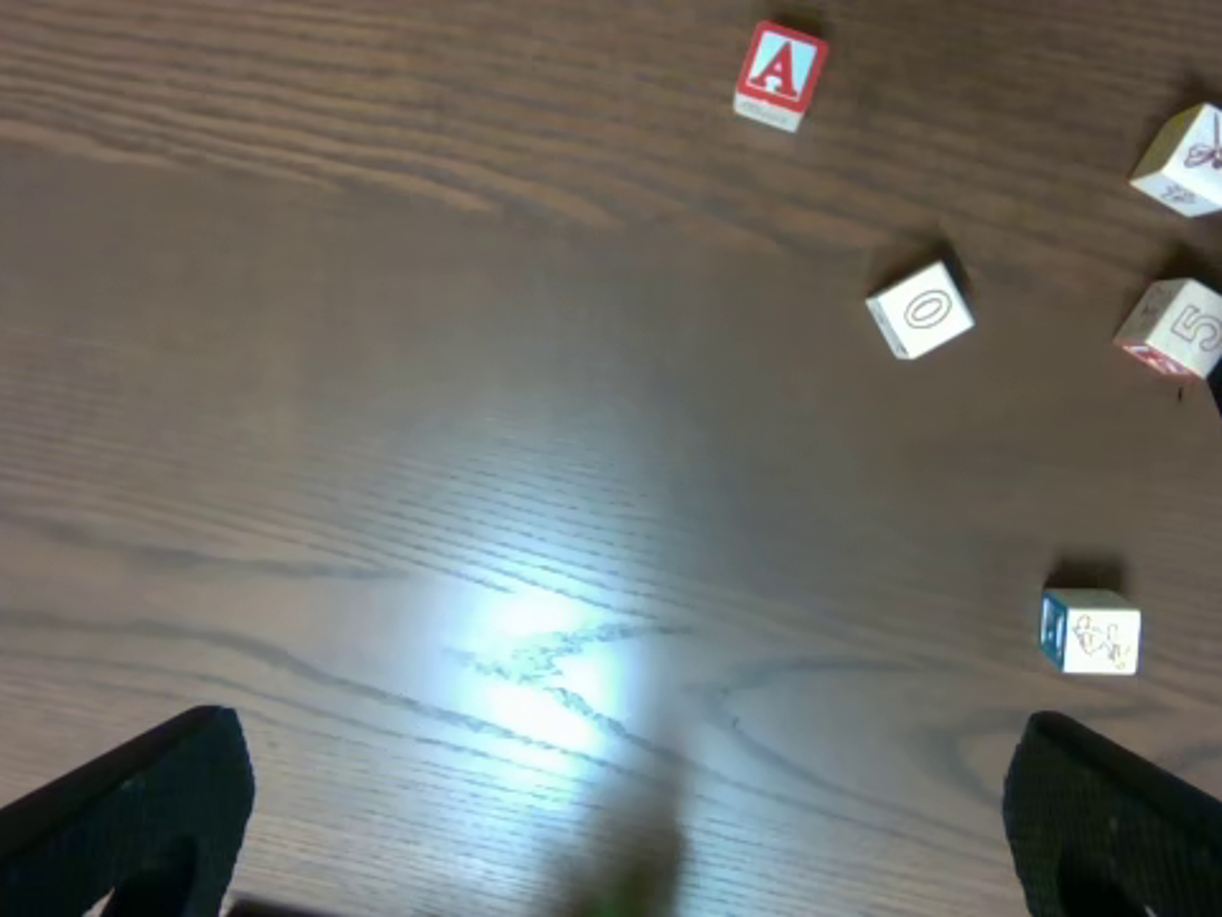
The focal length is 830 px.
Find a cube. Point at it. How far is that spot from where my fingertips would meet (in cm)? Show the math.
Where the fingertips would meet: pixel (611, 753), depth ≈ 9.5 cm
Cube: pixel (1090, 620), depth ≈ 35.4 cm
Forward = object depth − fingertip depth = 35.4 − 9.5 = 25.9 cm
Right of the fingertips ≈ 20.4 cm
Down from the fingertips ≈ 3.5 cm
Distance = √(forward² + right² + down²) = √(25.9² + 20.4² + 3.5²) = 33.2 cm
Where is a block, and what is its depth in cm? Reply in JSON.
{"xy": [1205, 154], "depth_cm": 32.3}
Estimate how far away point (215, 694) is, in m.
0.436
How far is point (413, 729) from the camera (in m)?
0.428
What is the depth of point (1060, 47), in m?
0.350
